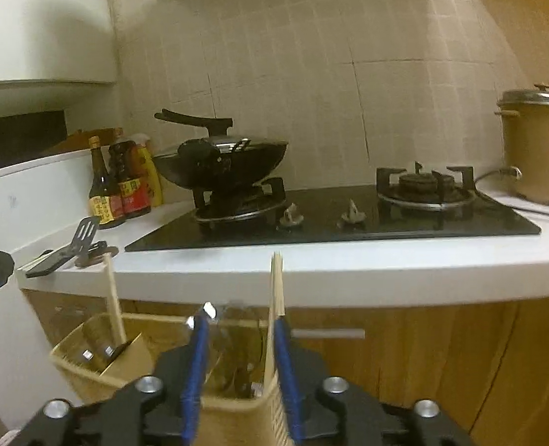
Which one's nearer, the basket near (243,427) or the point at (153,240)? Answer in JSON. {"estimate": "basket near (243,427)"}
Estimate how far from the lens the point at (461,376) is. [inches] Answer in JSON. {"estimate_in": 14}
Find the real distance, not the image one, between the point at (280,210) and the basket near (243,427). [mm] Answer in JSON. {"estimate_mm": 532}
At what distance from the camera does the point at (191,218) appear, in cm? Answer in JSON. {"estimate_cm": 69}
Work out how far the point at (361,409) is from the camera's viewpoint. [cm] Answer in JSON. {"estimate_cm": 7}
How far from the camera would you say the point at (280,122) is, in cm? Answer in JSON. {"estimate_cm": 90}
